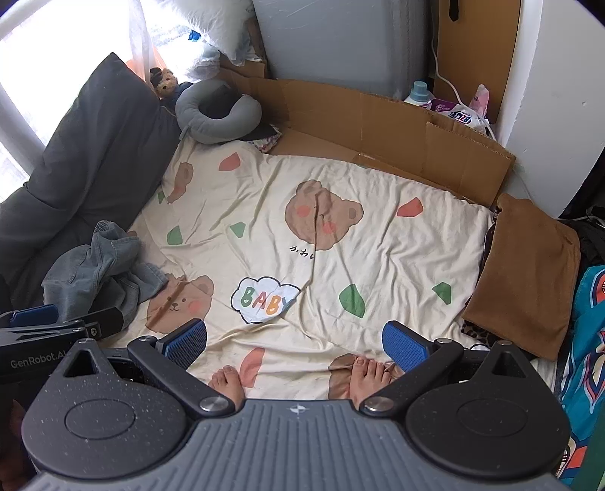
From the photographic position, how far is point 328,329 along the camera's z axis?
0.590 meters

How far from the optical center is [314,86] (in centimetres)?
74.8

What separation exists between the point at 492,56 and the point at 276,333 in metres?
1.001

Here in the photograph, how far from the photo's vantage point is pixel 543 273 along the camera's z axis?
446mm

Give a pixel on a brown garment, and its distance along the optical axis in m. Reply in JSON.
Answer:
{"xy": [525, 272], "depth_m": 0.455}

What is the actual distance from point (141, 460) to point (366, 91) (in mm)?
877

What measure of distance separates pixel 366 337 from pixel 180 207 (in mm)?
667

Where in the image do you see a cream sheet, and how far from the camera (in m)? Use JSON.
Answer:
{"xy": [340, 241], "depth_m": 0.695}

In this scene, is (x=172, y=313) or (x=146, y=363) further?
(x=172, y=313)

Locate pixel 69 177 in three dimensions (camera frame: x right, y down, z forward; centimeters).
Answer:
(-69.6, -24.1, 60.6)

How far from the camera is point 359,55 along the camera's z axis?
2.007 ft

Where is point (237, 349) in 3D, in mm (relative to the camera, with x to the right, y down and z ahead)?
(-144, 204, 601)

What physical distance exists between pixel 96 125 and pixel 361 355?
0.965m

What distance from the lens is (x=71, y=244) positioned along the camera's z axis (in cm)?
66.7

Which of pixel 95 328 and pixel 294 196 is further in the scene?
pixel 294 196

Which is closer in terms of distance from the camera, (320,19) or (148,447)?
(148,447)

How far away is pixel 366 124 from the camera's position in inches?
29.67

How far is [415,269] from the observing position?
62.7 cm

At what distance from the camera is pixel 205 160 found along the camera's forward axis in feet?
2.784
